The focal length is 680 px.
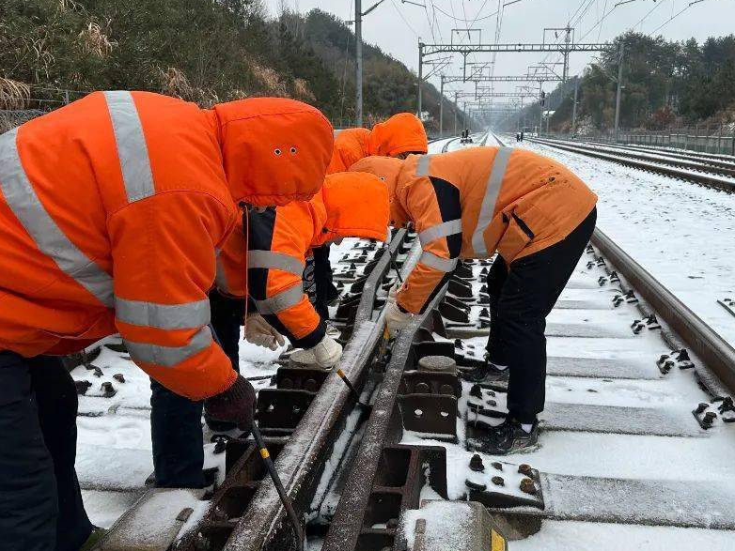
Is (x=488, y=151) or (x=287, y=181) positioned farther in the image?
(x=488, y=151)

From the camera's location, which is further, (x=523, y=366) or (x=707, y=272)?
(x=707, y=272)

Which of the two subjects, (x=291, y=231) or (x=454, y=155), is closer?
(x=291, y=231)

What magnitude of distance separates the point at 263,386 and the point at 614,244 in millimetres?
4986

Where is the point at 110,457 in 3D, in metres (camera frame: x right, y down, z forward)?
(-1.14, 0.81, 3.15)

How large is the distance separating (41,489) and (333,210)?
2.02 meters

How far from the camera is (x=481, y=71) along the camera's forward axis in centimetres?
6341

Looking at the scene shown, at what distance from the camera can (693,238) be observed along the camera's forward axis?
8180mm

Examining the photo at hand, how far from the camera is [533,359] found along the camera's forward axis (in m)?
3.25

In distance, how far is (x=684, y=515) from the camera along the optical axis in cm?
249

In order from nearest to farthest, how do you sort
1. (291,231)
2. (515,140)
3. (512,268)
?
(291,231) < (512,268) < (515,140)

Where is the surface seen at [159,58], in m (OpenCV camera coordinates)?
(-5.11, -5.35, 17.04)

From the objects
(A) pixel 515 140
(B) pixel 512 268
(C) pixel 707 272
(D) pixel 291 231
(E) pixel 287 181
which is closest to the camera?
(E) pixel 287 181

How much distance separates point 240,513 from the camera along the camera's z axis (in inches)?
96.4

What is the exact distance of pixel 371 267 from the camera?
678 centimetres

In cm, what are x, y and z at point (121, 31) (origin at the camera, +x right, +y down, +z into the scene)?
(-542, -541, 1535)

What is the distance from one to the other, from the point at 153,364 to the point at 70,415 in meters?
0.71

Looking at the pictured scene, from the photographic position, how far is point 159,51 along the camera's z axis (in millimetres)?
16151

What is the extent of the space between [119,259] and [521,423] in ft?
6.84

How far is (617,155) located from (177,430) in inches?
1156

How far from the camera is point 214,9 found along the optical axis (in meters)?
25.2

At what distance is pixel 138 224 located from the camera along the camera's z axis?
67.1 inches

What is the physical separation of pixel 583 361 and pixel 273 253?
7.31 feet
